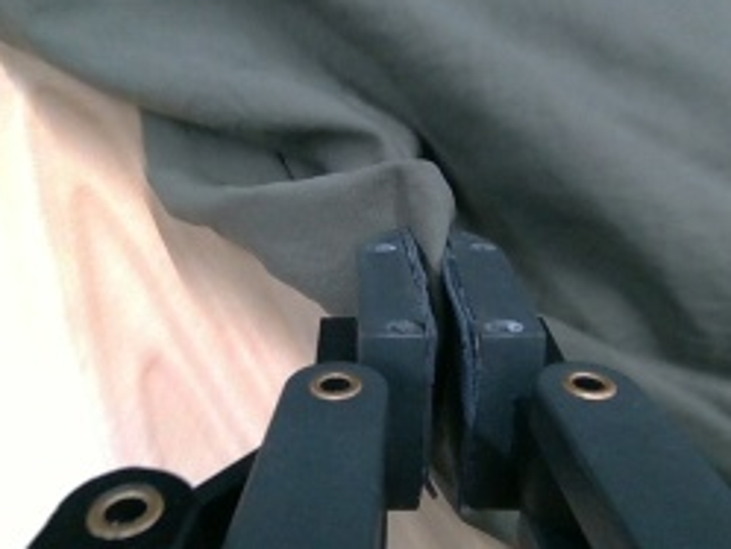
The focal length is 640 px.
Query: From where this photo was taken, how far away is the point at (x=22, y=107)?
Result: I'd estimate 16.9 cm.
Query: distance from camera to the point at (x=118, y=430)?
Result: 12.7 cm.
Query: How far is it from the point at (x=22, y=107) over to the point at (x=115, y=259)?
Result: Roughly 6.0 cm.
